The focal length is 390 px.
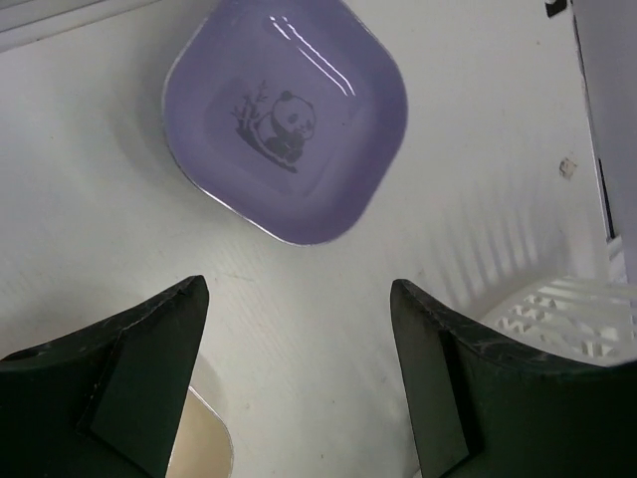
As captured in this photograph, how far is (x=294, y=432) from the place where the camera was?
0.993 feet

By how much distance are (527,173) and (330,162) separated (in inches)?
9.24

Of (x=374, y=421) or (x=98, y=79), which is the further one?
(x=374, y=421)

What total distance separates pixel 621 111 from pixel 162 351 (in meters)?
0.54

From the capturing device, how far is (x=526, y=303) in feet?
1.34

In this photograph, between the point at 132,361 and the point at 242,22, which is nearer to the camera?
the point at 132,361

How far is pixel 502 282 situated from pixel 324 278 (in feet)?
0.69

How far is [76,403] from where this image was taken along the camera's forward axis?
69 millimetres

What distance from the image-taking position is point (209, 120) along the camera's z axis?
235 mm

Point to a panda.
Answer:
[286,114]

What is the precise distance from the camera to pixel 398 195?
32.0cm

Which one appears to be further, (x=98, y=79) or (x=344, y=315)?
(x=344, y=315)

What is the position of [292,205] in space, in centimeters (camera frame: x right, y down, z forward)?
(-1.3, -2.5, 26.7)

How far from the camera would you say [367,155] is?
27.7 centimetres

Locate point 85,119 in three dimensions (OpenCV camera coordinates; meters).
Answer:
(-0.124, -0.068, 0.212)

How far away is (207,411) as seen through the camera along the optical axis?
0.867ft

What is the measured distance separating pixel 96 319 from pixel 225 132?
136 millimetres

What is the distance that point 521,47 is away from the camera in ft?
1.20
